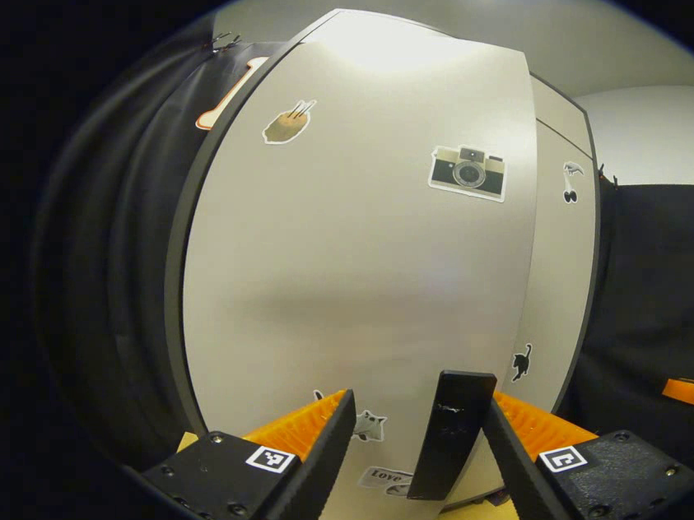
In the real scene, point [398, 132] and point [252, 333] are separated by 17 cm, point to point.
As far as I can tell, point [250, 313] is 15 cm from the camera.
The estimated depth of point [252, 333] from the camera is 15 cm.
The depth at point [491, 183] is 14 cm.
The distance of point [571, 106] from point [517, 453] is about 62 cm.
The segment joining point [333, 239] and point [250, 313] has a length of 7 cm.
